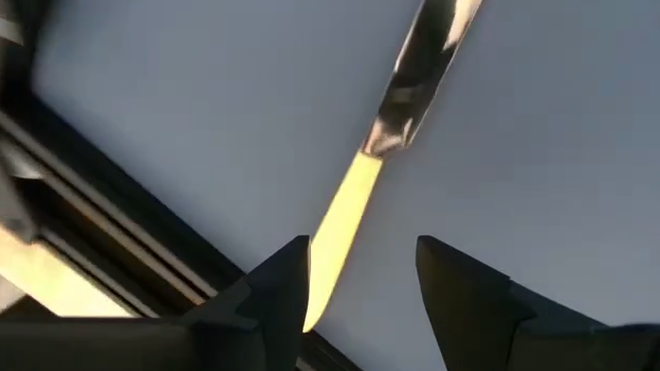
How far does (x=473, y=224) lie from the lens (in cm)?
12.7

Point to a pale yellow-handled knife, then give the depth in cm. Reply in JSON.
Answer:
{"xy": [349, 208], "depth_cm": 13.8}

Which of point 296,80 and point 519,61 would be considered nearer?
point 519,61

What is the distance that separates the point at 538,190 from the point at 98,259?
203mm

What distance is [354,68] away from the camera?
0.113m

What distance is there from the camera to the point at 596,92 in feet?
0.322

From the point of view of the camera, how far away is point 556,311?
6.1 cm

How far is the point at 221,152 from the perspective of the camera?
0.143 m

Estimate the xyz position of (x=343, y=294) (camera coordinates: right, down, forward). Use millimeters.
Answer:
(6, 52, 162)

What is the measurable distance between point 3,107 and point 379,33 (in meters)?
0.157

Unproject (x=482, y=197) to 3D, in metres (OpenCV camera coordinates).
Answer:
(0.055, 0.004, 0.122)

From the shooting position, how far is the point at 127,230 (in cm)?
15.9

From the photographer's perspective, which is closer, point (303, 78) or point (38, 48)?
point (303, 78)

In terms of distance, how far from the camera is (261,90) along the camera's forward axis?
0.413 feet

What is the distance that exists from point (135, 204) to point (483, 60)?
15.5 centimetres

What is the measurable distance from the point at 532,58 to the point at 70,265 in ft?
0.743

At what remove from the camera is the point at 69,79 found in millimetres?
148

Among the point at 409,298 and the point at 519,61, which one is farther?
the point at 409,298
